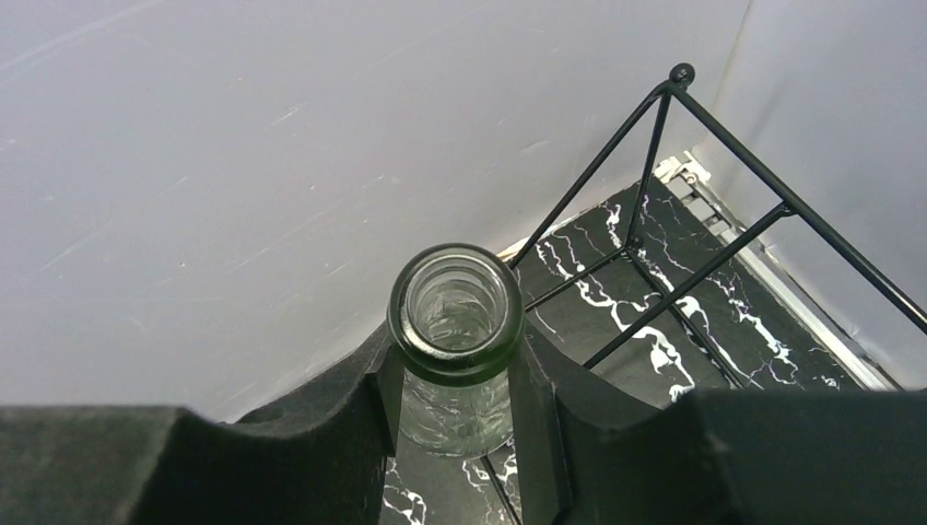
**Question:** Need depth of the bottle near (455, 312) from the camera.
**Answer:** 14 cm

